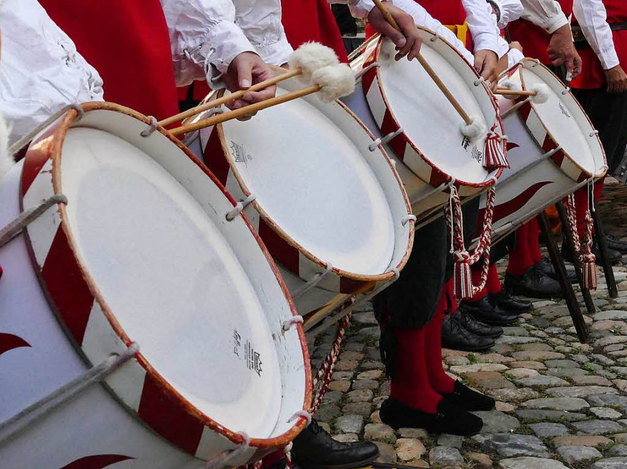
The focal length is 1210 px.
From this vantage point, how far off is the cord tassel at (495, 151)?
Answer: 2.5 meters
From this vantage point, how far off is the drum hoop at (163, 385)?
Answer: 1.3 meters
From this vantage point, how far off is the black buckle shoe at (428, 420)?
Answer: 2.7 meters
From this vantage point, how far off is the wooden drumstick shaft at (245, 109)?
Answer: 1.8 meters
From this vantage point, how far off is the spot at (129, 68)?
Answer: 2.0 meters
